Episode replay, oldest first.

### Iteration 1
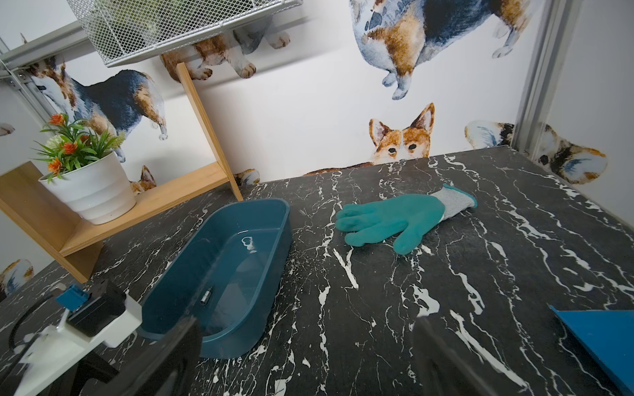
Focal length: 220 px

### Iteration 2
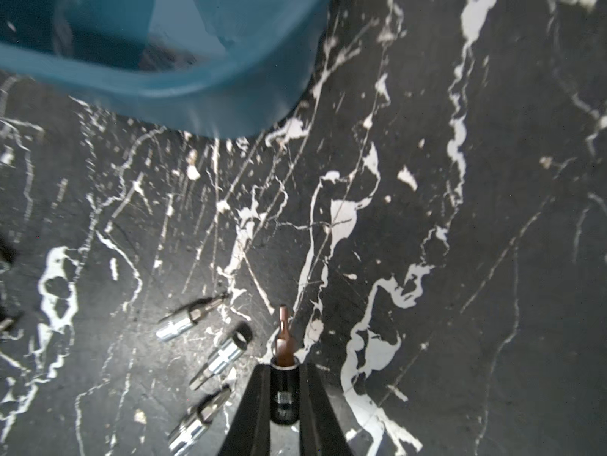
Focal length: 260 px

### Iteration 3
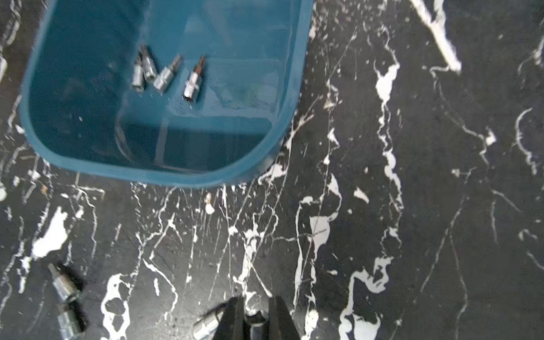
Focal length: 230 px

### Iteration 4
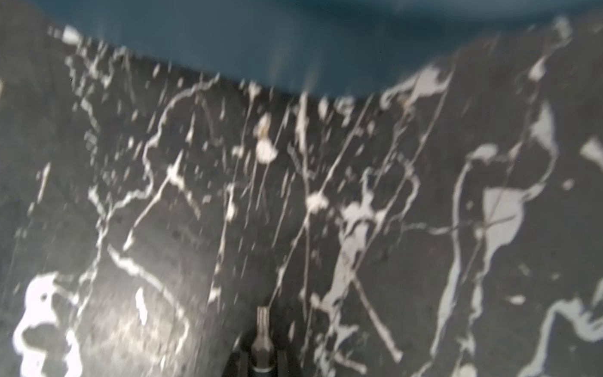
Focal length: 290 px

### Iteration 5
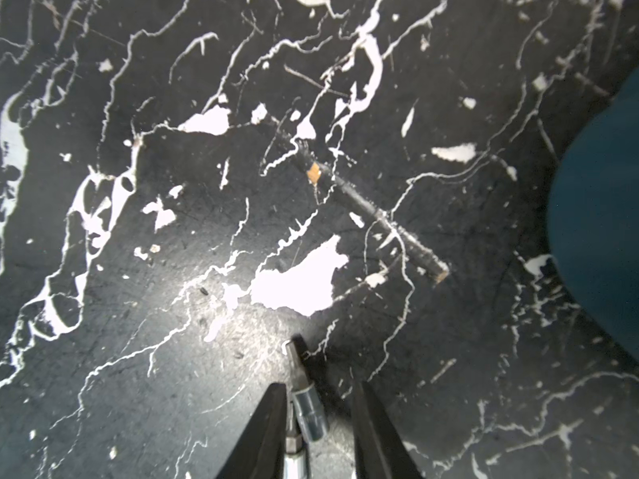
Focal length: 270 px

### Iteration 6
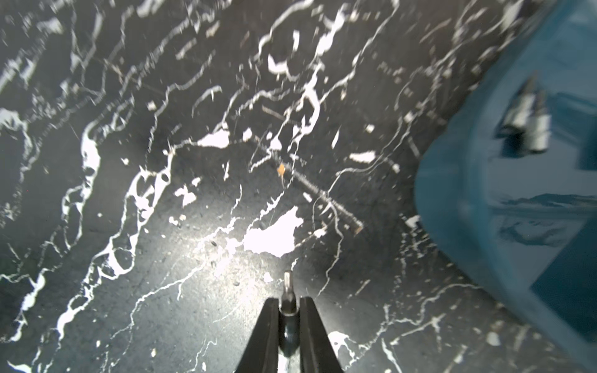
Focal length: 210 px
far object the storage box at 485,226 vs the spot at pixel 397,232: spot at pixel 397,232
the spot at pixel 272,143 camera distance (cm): 14
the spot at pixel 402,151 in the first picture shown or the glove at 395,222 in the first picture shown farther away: spot at pixel 402,151 in the first picture shown
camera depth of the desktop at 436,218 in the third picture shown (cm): 15
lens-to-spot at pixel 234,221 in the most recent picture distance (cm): 14
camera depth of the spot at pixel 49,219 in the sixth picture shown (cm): 16
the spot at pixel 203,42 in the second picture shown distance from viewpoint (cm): 13
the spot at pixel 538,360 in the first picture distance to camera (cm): 21
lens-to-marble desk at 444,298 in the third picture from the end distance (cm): 10
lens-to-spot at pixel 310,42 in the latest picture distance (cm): 14
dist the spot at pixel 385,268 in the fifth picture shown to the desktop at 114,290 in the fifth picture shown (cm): 12
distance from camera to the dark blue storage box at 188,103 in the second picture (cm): 7
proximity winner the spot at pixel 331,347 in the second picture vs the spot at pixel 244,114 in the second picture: spot at pixel 244,114 in the second picture
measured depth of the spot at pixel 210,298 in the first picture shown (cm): 34
